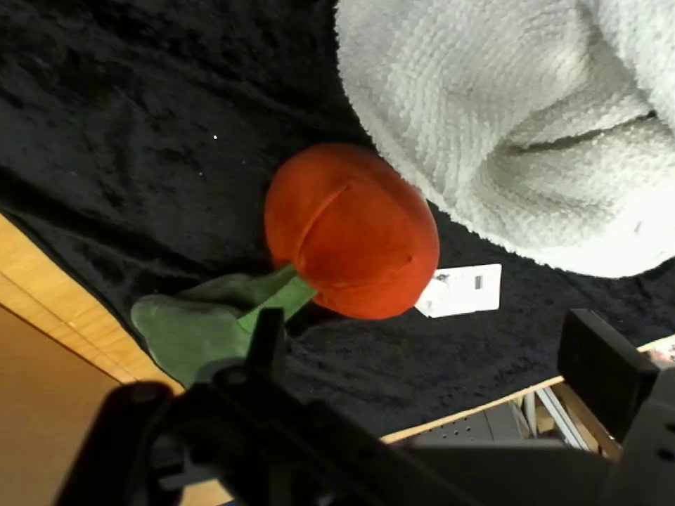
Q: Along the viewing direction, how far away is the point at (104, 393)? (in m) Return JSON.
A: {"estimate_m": 0.33}
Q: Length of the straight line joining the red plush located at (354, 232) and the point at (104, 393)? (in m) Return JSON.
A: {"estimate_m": 0.22}
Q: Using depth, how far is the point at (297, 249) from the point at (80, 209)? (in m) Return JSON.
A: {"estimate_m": 0.13}
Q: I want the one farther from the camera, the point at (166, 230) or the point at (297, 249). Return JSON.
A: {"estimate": "point at (166, 230)"}
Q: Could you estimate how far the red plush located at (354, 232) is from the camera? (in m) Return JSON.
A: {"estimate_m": 0.21}
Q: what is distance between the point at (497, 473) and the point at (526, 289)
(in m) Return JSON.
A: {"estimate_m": 0.23}
